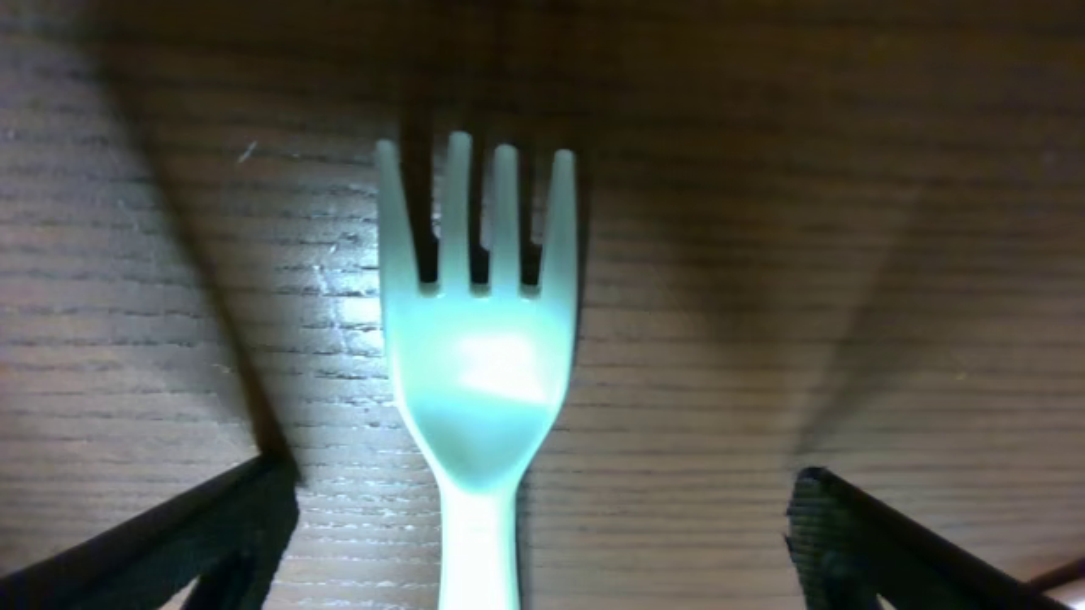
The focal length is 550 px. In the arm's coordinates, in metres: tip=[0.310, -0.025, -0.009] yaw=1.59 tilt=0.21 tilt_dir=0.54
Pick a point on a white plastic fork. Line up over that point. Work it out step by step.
White plastic fork: at (480, 339)
Where the gripper would land: (532, 470)
Offset right in the picture ≈ -0.007 m
Offset up in the picture ≈ 0.037 m
Picture right, in the arm's axes = (cos(yaw), sin(yaw)) = (cos(1.59), sin(1.59)) = (-0.019, 1.000)
Picture up, in the arm's axes = (-sin(yaw), cos(yaw)) = (-1.000, -0.019)
Move = offset right × picture right + offset up × picture up = -0.007 × (-0.019, 1.000) + 0.037 × (-1.000, -0.019) = (-0.037, -0.008) m
Goal = tip + move = (0.310, -0.025) + (-0.037, -0.008) = (0.273, -0.033) m
Distance to move = √((-0.037)² + (-0.008)²) = 0.038 m
Already lined up (within 0.02 m)? 0.038 ≥ 0.02, so no
